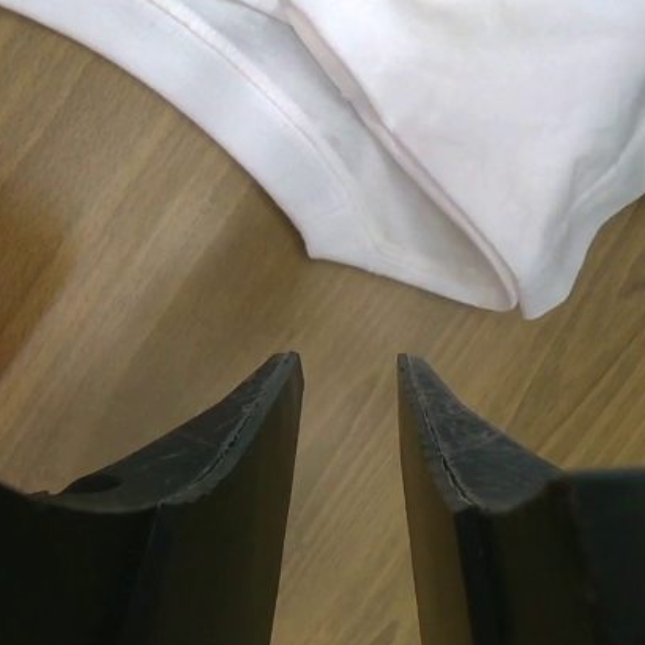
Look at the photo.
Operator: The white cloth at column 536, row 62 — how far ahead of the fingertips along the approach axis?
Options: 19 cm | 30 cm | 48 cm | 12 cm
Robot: 12 cm
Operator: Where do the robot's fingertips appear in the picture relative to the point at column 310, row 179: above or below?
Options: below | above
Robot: below
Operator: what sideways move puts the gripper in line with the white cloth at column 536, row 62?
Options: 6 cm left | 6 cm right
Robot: 6 cm right
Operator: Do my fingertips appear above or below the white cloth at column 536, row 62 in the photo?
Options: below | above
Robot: below
